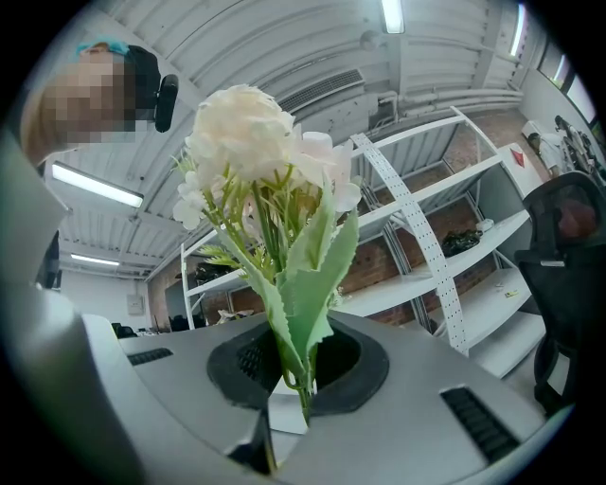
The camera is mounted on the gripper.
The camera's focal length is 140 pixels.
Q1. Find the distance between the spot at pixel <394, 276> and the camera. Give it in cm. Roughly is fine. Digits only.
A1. 113

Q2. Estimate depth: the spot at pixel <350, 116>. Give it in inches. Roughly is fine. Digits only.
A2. 45

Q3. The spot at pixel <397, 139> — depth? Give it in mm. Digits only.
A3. 714

